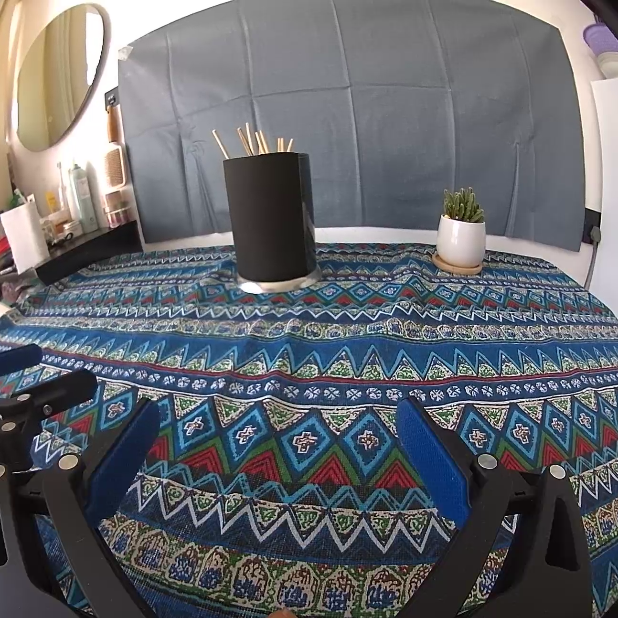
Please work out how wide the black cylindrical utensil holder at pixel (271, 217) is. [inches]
roughly 4.0 inches

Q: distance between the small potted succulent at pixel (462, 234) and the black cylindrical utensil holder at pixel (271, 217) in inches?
roughly 10.3 inches

